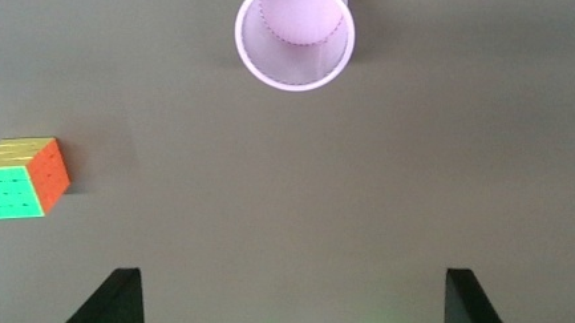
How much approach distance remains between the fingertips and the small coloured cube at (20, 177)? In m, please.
Approximately 0.327m.

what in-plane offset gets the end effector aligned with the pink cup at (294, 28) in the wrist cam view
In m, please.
The move is 0.020m to the left and 0.107m up.

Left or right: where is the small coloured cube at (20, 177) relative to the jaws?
From what I can see, left.

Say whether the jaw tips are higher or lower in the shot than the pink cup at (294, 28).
In the shot, the jaw tips appear lower than the pink cup at (294, 28).

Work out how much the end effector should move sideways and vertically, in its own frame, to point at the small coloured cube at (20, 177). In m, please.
In the end effector's frame, pointing the fingers straight at the small coloured cube at (20, 177) calls for a shift of 0.286m to the left and 0.035m down.

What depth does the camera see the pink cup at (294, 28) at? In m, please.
About 0.479m.

